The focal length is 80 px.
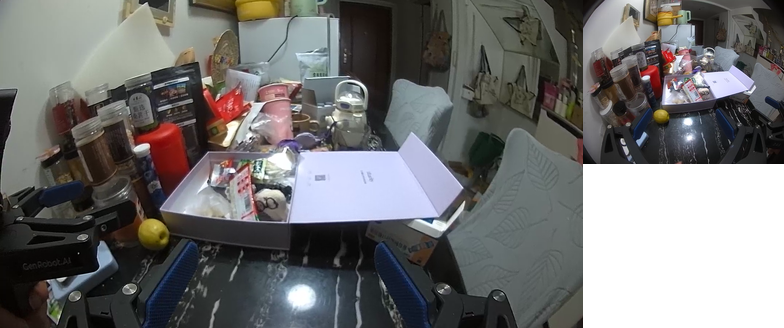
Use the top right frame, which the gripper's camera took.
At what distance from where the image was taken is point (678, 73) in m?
0.477

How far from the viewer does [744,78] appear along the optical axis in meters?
0.349

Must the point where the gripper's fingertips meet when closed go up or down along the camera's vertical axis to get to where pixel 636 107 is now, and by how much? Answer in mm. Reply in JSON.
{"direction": "down", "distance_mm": 34}

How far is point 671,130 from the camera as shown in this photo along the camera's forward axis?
0.251m

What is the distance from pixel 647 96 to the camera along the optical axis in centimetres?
30.1

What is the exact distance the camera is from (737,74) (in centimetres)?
40.8

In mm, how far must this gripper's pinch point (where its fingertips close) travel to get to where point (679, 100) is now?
226

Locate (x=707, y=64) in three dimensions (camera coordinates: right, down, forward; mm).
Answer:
(172, -143, 512)

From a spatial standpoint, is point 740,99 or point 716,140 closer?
point 716,140

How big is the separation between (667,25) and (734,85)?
3.412 ft

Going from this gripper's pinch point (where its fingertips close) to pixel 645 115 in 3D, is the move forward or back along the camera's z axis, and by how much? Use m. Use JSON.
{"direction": "back", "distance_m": 0.043}

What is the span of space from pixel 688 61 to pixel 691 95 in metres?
0.266

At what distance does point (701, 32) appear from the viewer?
312.9 cm

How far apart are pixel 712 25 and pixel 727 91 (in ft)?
11.314

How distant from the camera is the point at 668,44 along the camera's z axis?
55.9 cm

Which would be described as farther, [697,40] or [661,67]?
[697,40]

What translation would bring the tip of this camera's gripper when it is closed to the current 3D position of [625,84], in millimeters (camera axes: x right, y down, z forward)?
(-160, -37, 39)

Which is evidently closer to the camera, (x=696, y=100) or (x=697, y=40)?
(x=696, y=100)

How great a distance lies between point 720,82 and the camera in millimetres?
375

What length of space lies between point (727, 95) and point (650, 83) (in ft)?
1.081

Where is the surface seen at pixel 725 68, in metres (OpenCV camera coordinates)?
(0.431, -0.171, 0.690)

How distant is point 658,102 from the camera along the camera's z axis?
14.15 inches

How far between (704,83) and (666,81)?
0.748 feet

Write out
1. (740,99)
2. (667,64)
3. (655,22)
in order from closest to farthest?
(740,99) < (667,64) < (655,22)

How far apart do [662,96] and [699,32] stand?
3983mm

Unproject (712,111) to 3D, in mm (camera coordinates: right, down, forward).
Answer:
(131, 117, 315)

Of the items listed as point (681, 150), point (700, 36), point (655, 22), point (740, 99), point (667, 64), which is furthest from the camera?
point (700, 36)
